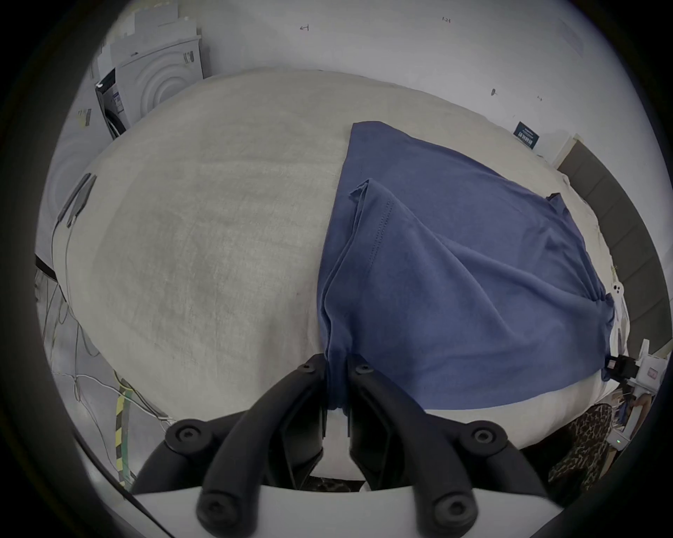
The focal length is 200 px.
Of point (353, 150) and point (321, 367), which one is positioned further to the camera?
point (353, 150)

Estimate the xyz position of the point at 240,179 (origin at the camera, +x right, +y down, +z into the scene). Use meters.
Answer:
(-0.096, -0.090, 0.170)

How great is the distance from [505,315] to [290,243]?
19.1 cm

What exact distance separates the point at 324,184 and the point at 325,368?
15.4 centimetres

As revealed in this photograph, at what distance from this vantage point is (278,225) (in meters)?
0.15

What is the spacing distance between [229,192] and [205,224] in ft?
0.13

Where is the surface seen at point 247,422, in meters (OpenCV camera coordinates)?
(-0.029, 0.050, 0.048)

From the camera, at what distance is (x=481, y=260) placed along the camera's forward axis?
0.15 m

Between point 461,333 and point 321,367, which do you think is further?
point 461,333

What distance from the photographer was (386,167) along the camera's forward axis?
196 millimetres

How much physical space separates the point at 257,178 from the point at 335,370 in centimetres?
17.9

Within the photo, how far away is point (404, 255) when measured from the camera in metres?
0.14

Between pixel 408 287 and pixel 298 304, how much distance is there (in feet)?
0.25

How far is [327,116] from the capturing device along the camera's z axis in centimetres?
25.5

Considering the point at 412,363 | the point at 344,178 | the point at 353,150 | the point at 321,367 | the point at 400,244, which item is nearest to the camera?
the point at 321,367

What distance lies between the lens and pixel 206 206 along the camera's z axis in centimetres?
15.1

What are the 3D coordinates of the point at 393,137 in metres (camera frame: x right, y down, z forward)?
(0.078, -0.185, 0.231)

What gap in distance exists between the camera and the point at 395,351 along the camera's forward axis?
118 mm

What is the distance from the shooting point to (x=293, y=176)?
0.18 metres

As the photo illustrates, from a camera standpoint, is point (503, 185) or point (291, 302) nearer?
point (291, 302)

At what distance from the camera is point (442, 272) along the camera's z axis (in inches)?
5.41

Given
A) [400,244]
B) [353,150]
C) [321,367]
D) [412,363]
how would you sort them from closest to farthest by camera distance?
[321,367], [412,363], [400,244], [353,150]

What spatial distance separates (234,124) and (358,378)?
36.3 centimetres
